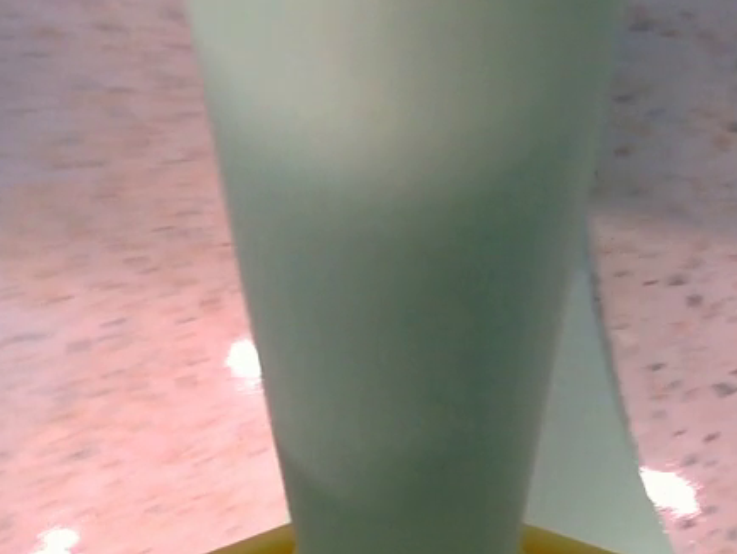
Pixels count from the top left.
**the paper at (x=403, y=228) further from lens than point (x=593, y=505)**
no

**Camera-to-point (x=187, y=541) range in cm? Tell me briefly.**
Measured from the camera, point (x=187, y=541) is 19.9 cm away.

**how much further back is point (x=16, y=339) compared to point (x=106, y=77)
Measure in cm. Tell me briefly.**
The extra depth of point (x=16, y=339) over point (x=106, y=77) is 3.3 cm.

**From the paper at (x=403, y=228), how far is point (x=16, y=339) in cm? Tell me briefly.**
The straight-line distance between the paper at (x=403, y=228) and point (x=16, y=339) is 18.8 cm.

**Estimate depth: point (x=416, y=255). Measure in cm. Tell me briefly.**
Point (x=416, y=255) sits 4.6 cm from the camera.

